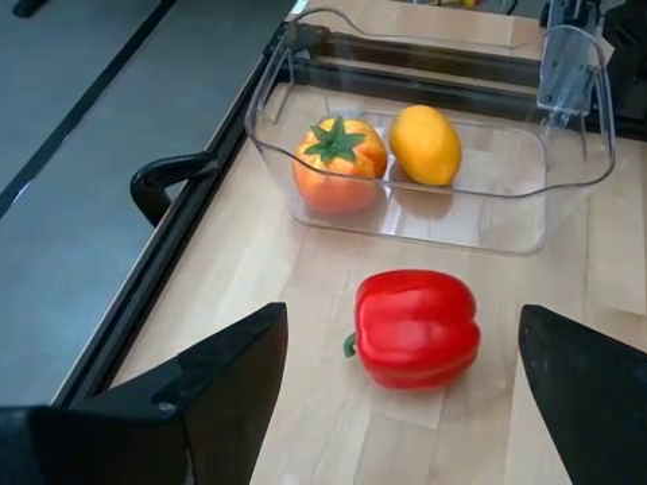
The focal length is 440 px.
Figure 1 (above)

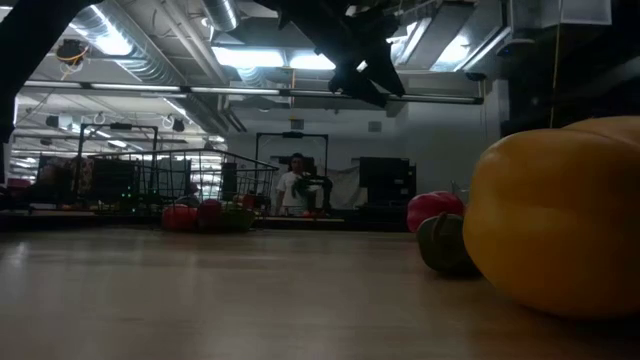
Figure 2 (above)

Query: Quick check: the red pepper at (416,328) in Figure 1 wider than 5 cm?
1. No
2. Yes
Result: 2.
